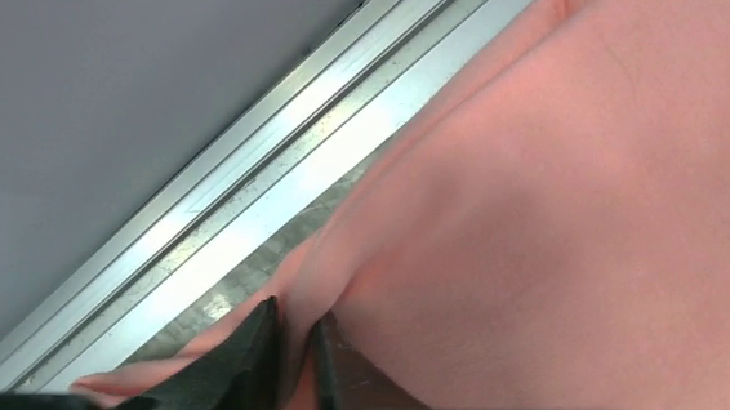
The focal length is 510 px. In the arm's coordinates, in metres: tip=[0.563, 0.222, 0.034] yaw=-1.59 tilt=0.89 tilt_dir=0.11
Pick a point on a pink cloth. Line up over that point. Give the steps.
Pink cloth: pixel (528, 258)
Spot straight below the gripper: (295, 314)
Gap right in the picture ≈ 0.065 m
Gap up in the picture ≈ 0.017 m
Picture right, in the arm's axes = (cos(yaw), sin(yaw)) = (cos(-1.59), sin(-1.59)) = (-0.019, -1.000)
Picture up, in the arm's axes = (-sin(yaw), cos(yaw)) = (1.000, -0.019)
Move = gap right · picture right + gap up · picture up = 0.065 · (-0.019, -1.000) + 0.017 · (1.000, -0.019) = (0.016, -0.065) m
Goal = tip + move = (0.563, 0.222) + (0.016, -0.065) = (0.579, 0.157) m
Length of the move = √(0.016² + (-0.065)²) = 0.067 m
Lined up to begin with (within 0.02 m)? 0.067 ≥ 0.02, so no
